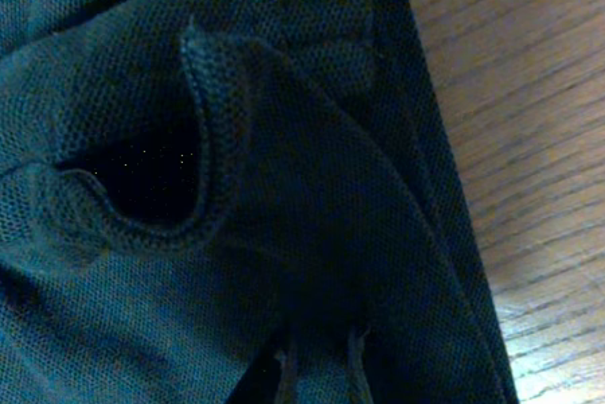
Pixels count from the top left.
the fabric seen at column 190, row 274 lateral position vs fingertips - Left: 1 inch
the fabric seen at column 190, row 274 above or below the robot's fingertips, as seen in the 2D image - Above
